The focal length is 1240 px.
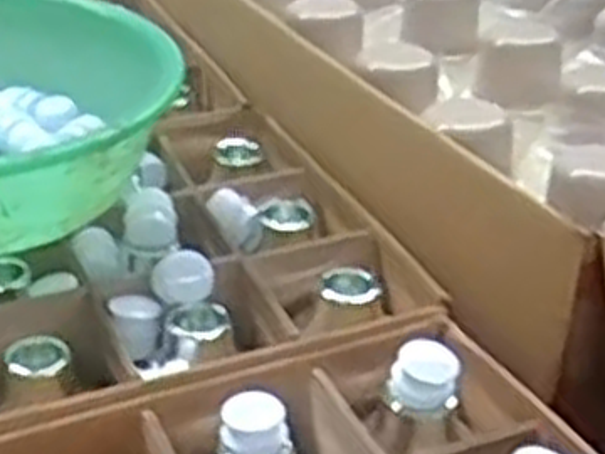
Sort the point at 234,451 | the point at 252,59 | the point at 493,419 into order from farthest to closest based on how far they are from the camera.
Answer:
the point at 252,59 > the point at 493,419 > the point at 234,451

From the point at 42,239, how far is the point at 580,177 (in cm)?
40.6

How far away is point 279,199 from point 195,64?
0.308 meters

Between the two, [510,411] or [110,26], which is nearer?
[510,411]

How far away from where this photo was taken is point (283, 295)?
91.5 centimetres

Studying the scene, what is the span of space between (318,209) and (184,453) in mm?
325

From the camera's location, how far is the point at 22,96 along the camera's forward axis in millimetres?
1091

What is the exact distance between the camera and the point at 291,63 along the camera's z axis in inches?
44.92

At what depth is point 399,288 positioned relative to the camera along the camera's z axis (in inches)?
38.27

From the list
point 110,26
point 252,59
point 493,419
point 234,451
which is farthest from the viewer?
point 252,59

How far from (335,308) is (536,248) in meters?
0.154

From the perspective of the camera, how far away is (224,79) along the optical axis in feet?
4.177

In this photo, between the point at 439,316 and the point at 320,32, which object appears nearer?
the point at 439,316

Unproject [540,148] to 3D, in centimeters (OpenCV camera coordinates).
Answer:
(21.5, -7.1, 114.1)

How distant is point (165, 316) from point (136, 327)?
0.022m

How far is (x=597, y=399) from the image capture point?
0.888 meters

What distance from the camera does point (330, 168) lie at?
1.101m

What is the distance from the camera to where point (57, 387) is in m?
0.846

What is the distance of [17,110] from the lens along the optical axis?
1077 mm

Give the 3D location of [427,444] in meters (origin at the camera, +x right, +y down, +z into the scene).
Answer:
(0.082, 0.143, 0.827)

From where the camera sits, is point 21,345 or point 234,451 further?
point 21,345

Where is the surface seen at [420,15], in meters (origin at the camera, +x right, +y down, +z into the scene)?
(0.124, -0.222, 1.314)

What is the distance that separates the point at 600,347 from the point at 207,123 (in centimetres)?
44.7
